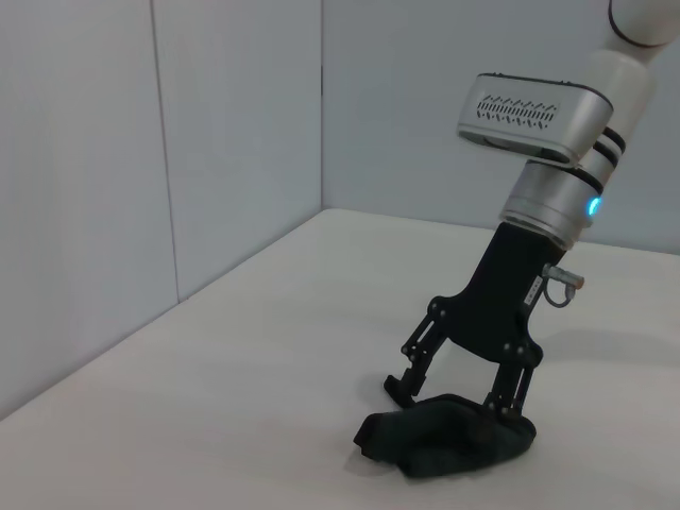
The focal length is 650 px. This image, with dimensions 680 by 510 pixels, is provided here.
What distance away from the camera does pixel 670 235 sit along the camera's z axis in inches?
35.29

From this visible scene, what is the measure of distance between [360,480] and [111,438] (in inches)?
7.76

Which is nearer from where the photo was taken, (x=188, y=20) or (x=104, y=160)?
(x=104, y=160)

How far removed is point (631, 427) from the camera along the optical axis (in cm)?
53.6

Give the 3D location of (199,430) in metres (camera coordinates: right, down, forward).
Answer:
(-0.107, 0.138, 0.518)

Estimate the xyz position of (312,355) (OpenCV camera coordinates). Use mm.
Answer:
(-20, 95, 629)

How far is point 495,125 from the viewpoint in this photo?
17.17 inches

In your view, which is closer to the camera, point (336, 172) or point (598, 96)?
point (598, 96)

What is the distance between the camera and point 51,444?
49.9cm

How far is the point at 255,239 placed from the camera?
862 mm

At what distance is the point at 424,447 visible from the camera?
1.552 ft

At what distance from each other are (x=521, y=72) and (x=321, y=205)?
0.36 metres

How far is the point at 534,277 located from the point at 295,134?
1.723ft

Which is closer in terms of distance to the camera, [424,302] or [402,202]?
[424,302]

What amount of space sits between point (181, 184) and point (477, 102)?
35.7cm

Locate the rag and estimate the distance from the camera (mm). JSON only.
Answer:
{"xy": [446, 452], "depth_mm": 474}

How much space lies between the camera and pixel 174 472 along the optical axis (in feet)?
1.55

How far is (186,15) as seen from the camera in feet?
2.13
